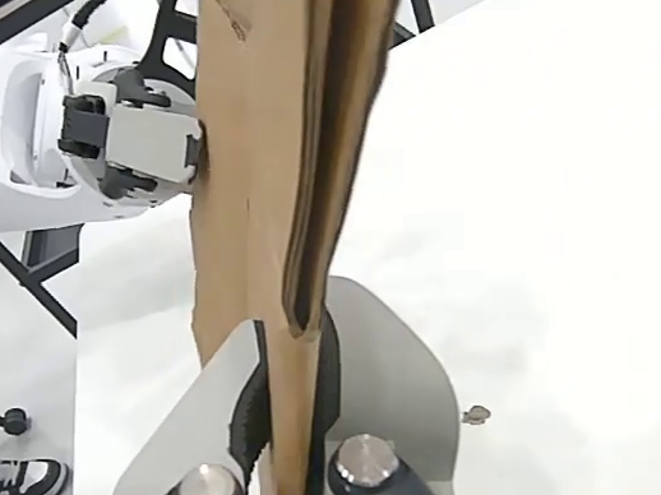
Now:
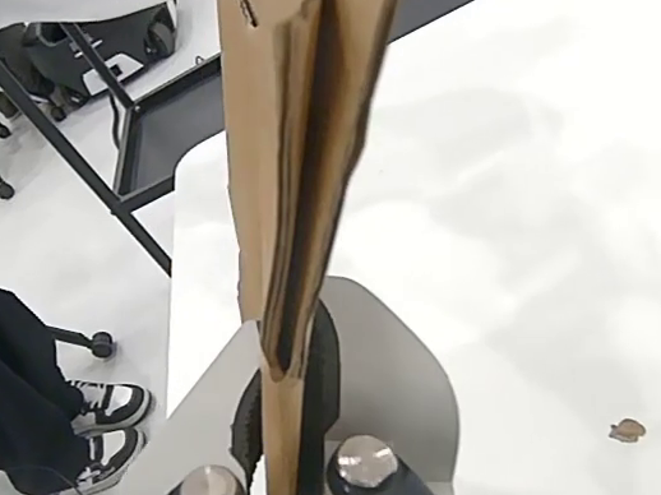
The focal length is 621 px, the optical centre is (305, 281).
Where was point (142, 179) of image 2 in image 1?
[50, 249]
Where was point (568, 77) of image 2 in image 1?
[425, 129]
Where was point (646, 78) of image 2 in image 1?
[486, 126]
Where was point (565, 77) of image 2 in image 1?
[423, 129]
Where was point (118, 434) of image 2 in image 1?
out of view
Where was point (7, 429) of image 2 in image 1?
out of view
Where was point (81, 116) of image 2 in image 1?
out of view
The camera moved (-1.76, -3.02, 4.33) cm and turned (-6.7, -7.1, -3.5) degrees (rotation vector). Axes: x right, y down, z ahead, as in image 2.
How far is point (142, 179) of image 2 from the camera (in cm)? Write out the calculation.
Same point in image 1: (50, 249)
Lens distortion: small
With the camera's turn undone = (50, 249) rotated by (6.7, 7.1, 3.5) degrees = (138, 165)
Disparity in y = 165 − 179 = -14 px
Pixels from centre = 165 − 281 = -116 px
Depth = (focal length × move down − pixels from centre × move ahead) / disparity = (621 × (-3.02) − (-116) × 4.33) / (-14) = (-1875.42 − (-502.28)) / (-14) = -1373.14 / (-14) = 98.1 cm
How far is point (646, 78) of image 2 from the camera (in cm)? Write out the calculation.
Same point in image 1: (486, 126)
Lens distortion: too large to triangulate
Estimated depth ≈ 39.3 cm
